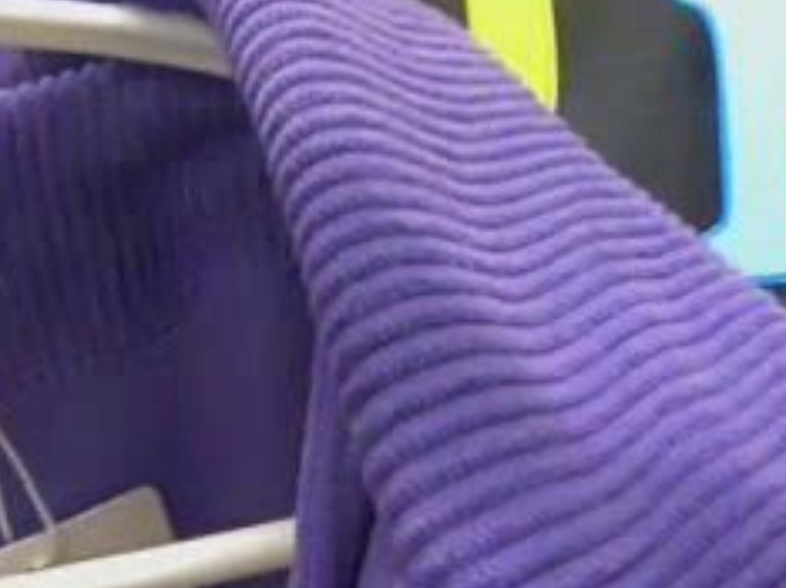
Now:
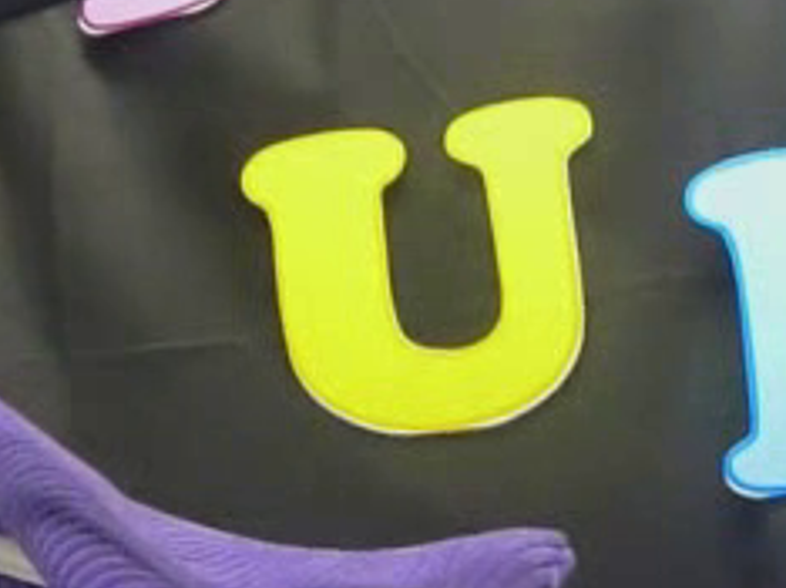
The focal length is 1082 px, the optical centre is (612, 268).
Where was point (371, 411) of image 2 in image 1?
hidden
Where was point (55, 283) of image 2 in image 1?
hidden
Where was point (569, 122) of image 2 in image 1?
out of view
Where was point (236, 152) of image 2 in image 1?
out of view
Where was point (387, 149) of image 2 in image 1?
out of view
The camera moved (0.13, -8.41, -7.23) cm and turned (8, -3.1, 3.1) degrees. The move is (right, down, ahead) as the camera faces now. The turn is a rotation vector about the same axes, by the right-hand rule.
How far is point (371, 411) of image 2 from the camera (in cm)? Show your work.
Same point in image 1: hidden, so can't triangulate
Depth ≈ 98.3 cm
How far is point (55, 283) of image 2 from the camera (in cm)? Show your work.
Same point in image 1: hidden, so can't triangulate
Depth ≈ 103.5 cm
